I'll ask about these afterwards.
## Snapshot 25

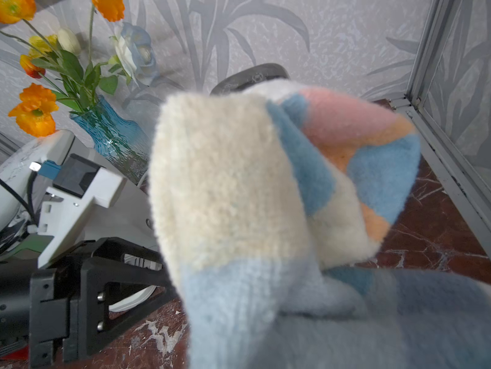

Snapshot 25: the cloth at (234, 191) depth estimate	47 mm
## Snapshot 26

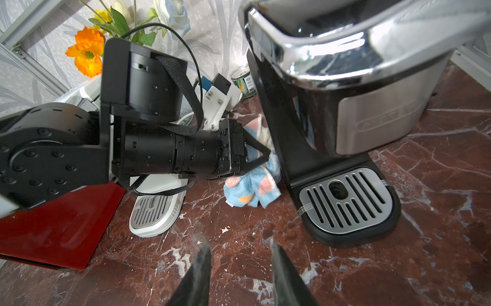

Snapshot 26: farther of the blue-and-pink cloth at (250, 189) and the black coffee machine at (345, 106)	the blue-and-pink cloth
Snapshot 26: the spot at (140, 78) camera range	155 mm
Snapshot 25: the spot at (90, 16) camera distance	449 mm
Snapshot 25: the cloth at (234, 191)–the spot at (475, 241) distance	405 mm
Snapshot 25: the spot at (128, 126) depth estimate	547 mm
